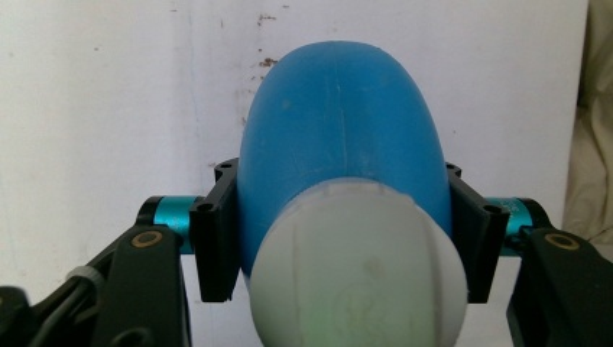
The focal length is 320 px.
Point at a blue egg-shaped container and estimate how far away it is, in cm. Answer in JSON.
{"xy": [341, 125], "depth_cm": 8.3}
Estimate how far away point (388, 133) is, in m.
0.084
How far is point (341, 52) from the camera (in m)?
0.095
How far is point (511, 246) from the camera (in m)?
0.082
